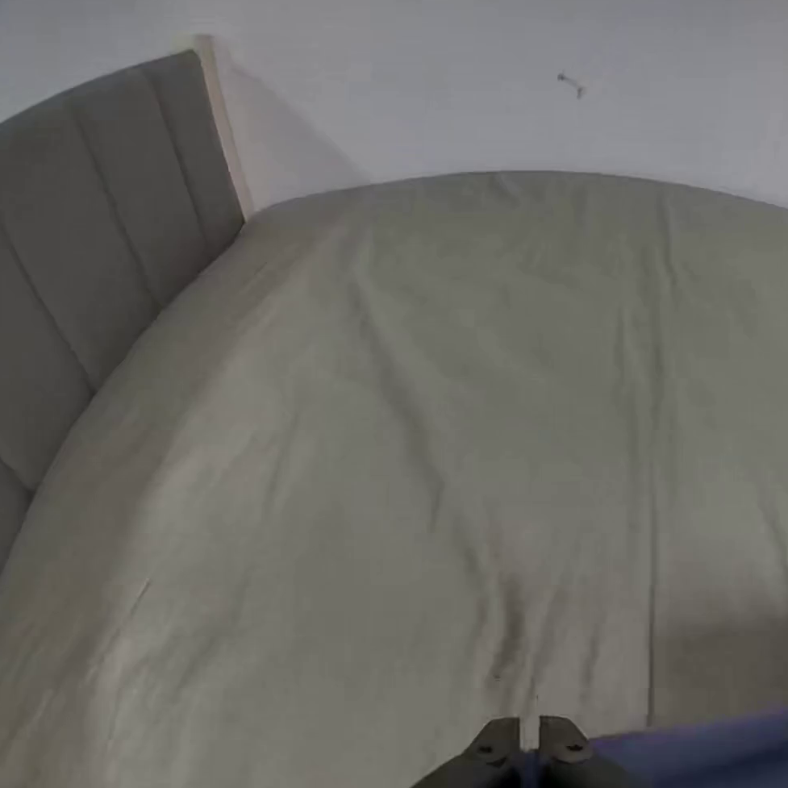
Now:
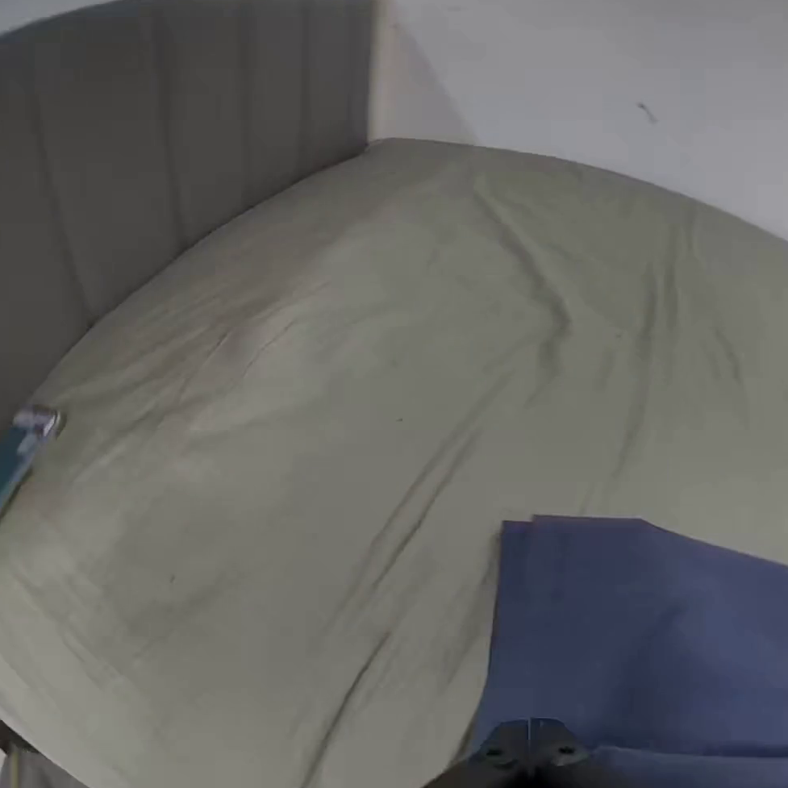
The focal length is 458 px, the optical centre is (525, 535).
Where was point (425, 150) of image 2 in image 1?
[306, 213]
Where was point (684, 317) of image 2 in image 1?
[685, 452]
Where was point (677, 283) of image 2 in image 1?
[664, 366]
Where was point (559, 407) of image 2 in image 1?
out of view
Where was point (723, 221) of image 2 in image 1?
[699, 204]
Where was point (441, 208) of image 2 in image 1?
[302, 329]
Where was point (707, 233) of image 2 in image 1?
[686, 234]
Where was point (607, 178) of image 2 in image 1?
[539, 184]
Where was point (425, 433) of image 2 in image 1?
out of view
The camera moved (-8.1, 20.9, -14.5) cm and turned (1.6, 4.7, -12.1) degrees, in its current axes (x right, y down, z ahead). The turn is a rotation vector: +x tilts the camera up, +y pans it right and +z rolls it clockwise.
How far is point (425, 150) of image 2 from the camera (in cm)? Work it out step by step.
In image 1: (306, 213)
Lens distortion: too large to triangulate
Depth ~ 70.1 cm
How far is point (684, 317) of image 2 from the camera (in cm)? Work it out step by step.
In image 1: (685, 452)
Lens distortion: too large to triangulate
Depth ~ 44.0 cm
